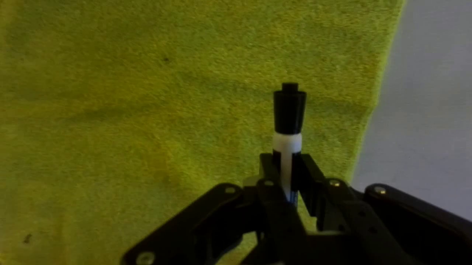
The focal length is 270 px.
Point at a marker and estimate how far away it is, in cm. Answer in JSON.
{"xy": [289, 98], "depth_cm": 14.3}
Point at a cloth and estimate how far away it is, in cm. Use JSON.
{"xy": [141, 78], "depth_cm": 21.5}
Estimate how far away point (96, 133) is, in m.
0.232
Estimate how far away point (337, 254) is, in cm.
8.6
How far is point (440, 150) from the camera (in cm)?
22.0
